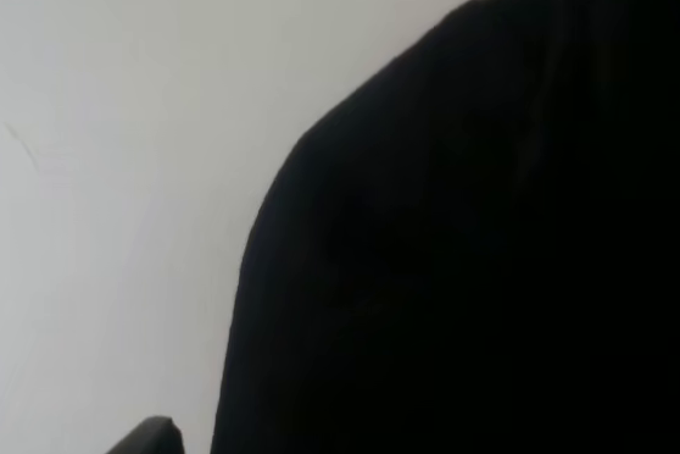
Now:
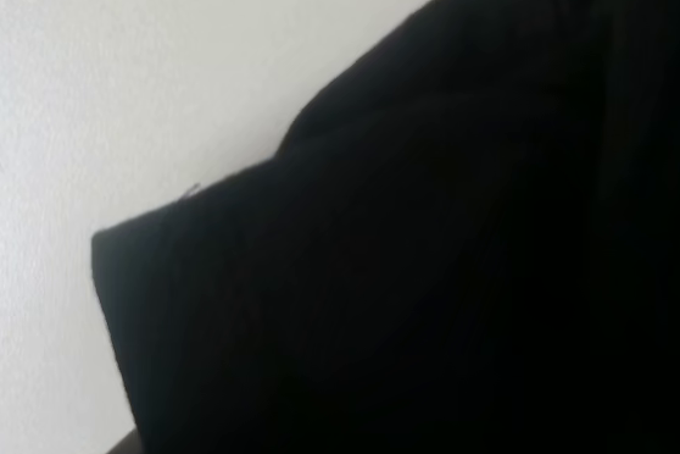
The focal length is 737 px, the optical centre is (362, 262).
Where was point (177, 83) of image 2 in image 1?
[197, 115]
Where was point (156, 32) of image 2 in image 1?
[181, 73]
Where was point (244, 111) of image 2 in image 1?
[253, 138]
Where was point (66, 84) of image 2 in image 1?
[105, 116]
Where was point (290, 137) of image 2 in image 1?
[291, 160]
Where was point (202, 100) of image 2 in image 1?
[218, 129]
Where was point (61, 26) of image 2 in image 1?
[103, 68]
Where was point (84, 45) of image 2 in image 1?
[121, 84]
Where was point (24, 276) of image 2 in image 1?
[65, 277]
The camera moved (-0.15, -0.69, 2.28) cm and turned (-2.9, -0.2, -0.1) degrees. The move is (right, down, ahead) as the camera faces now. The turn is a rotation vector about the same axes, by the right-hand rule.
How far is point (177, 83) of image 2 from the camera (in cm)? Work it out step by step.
Match in image 1: (197, 115)
Lens distortion: small
Corrected for the turn = (197, 115) rotated by (2.9, 0.2, 0.1) degrees = (198, 76)
Parallax in x = 198 − 177 = 21 px
Pixels from centre = 198 − 362 = -164 px
Depth = (focal length × move right − pixels from centre × move ahead) ÷ parallax = (737 × (-0.15) − (-164) × 2.28) ÷ 21 = (-110.55 − (-373.92)) ÷ 21 = 263.37 ÷ 21 = 12.5 cm
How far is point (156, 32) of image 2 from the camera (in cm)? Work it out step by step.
Match in image 1: (181, 73)
Lens distortion: small
Corrected for the turn = (181, 73) rotated by (2.9, 0.2, 0.1) degrees = (181, 33)
Parallax in x = 181 − 156 = 25 px
Pixels from centre = 181 − 362 = -181 px
Depth = (focal length × move right − pixels from centre × move ahead) ÷ parallax = (737 × (-0.15) − (-181) × 2.28) ÷ 25 = (-110.55 − (-412.68)) ÷ 25 = 302.13 ÷ 25 = 12.1 cm
